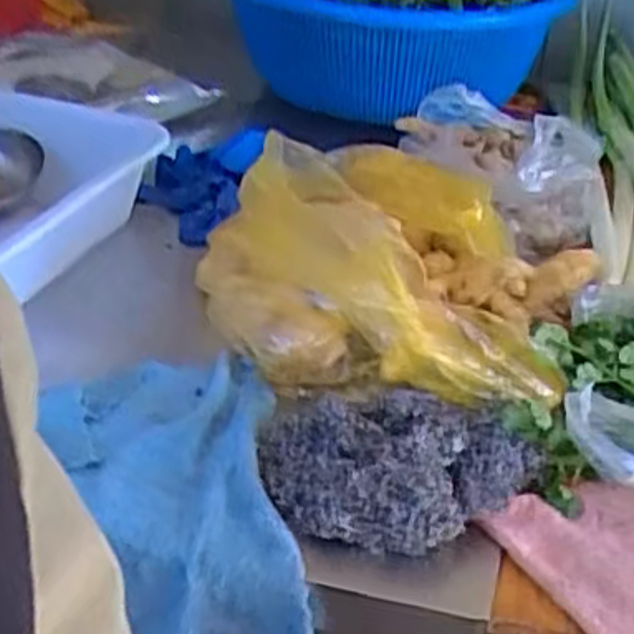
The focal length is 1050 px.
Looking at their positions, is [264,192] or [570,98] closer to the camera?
[264,192]

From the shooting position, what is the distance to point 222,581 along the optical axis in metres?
0.607

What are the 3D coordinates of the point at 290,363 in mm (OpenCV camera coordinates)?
(-18, 32, 734)

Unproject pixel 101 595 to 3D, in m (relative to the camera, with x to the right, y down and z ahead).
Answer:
(-0.052, 0.067, 0.254)

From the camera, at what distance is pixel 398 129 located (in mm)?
1037

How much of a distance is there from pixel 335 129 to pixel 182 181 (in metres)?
0.184

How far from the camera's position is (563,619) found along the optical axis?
57.7 centimetres

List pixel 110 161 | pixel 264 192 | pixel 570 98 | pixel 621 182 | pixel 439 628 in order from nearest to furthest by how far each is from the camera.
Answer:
pixel 439 628 → pixel 264 192 → pixel 110 161 → pixel 621 182 → pixel 570 98

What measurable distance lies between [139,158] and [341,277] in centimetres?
33.5

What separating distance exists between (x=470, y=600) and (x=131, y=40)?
3.699ft

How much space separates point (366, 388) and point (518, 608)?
205 mm

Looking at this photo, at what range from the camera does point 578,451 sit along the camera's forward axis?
0.658m

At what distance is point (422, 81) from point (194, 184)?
285 mm

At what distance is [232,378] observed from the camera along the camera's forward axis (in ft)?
2.506

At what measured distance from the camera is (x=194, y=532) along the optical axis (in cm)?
61.8

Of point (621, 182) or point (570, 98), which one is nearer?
point (621, 182)

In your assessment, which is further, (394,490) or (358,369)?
(358,369)

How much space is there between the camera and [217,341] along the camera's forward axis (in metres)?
0.786

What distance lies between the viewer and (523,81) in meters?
1.216

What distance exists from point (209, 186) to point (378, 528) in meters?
0.473

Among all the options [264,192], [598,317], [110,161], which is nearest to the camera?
[598,317]

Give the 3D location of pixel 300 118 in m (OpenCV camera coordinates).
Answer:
(-0.017, -0.211, 1.139)

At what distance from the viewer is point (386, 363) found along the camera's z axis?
0.723 metres
